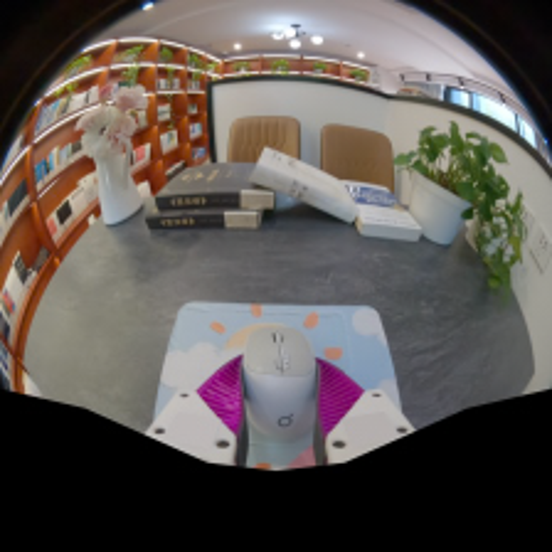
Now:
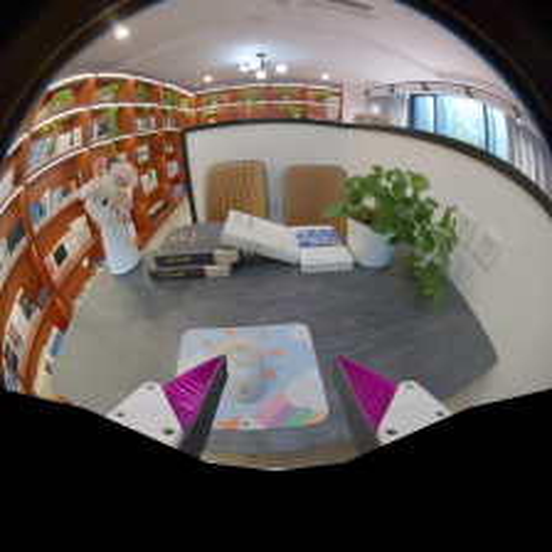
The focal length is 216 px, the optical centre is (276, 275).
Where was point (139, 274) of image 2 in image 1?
[136, 223]
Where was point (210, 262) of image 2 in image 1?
[233, 206]
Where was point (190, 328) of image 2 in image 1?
[193, 301]
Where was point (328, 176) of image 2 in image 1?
[372, 141]
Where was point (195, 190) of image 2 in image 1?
[218, 146]
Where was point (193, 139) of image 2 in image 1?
[220, 92]
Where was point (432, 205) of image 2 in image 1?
[505, 185]
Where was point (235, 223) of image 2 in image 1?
[272, 160]
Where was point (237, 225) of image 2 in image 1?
[276, 162]
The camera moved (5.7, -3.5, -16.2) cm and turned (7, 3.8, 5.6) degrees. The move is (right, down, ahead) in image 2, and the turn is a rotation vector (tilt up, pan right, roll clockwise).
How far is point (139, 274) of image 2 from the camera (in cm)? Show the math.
Same point in image 1: (136, 223)
Lens distortion: too large to triangulate
Depth by eye ≈ 55.9 cm
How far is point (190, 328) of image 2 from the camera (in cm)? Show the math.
Same point in image 1: (193, 301)
Lens distortion: too large to triangulate
Depth by eye ≈ 41.4 cm
